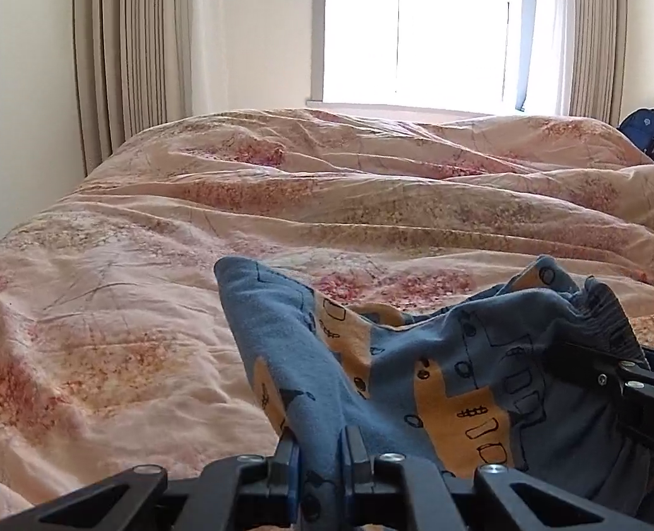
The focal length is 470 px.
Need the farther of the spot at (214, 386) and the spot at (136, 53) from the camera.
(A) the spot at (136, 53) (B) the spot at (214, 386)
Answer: (A)
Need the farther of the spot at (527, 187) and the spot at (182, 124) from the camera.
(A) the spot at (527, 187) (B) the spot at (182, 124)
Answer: (B)
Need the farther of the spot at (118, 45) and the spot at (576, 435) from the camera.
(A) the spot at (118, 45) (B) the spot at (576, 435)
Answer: (A)
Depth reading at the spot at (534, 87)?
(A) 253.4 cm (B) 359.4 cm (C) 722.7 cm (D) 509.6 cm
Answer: (A)
